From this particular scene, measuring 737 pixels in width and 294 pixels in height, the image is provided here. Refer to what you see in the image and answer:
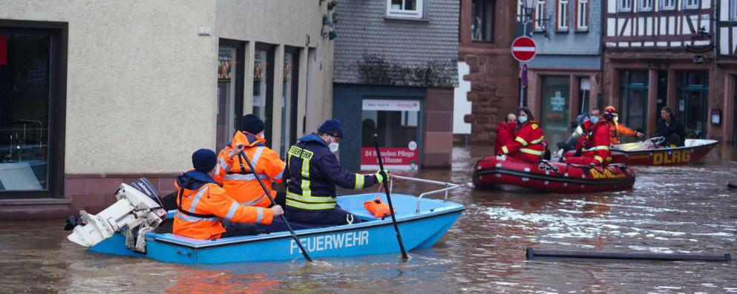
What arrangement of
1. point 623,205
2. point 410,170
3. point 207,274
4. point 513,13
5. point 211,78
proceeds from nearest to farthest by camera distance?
point 207,274 < point 211,78 < point 623,205 < point 410,170 < point 513,13

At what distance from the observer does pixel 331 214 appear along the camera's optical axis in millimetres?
12664

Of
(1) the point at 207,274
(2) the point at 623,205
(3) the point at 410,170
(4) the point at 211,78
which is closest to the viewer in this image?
(1) the point at 207,274

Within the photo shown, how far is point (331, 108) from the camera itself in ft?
76.2

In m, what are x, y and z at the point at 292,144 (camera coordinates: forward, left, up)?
(19.97, 1.27, 0.05)

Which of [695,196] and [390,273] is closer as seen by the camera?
[390,273]

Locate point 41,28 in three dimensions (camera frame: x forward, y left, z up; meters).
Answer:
(15.22, 4.14, 1.50)

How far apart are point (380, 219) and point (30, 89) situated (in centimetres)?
517

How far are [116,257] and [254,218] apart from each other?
5.18 feet

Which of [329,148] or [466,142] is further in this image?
[466,142]

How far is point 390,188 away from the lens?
14.5 m

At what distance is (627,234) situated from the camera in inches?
611

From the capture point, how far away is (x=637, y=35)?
39.8 m

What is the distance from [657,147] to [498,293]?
17790 millimetres

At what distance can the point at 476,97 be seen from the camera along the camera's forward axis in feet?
121

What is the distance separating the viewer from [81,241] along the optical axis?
37.8 ft

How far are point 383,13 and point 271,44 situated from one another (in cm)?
572

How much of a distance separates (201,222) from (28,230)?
11.5 ft

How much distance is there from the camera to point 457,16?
80.0ft

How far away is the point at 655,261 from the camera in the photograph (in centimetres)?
1313

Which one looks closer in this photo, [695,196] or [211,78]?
[211,78]

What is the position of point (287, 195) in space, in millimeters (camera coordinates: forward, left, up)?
(12672, 852, -516)

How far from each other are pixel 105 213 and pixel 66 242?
6.15ft
